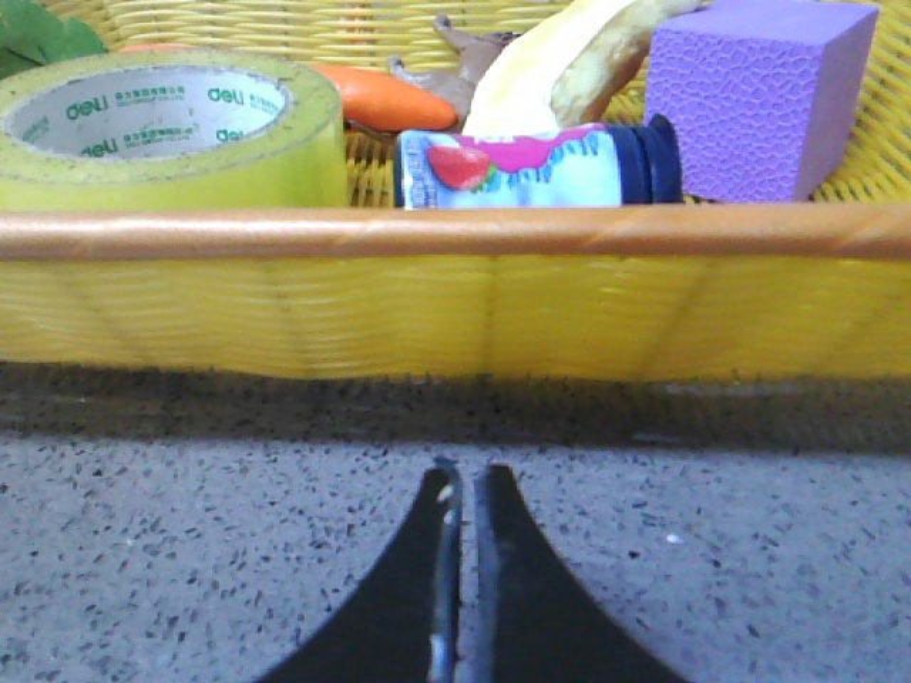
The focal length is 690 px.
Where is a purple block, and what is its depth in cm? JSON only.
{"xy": [757, 78], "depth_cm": 23.6}
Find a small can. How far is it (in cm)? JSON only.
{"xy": [592, 164], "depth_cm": 19.4}
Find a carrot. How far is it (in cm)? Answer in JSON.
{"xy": [385, 103], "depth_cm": 28.9}
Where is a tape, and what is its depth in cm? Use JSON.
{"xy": [178, 128], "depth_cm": 25.5}
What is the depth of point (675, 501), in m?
0.166
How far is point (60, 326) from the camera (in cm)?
16.3
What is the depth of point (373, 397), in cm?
19.3
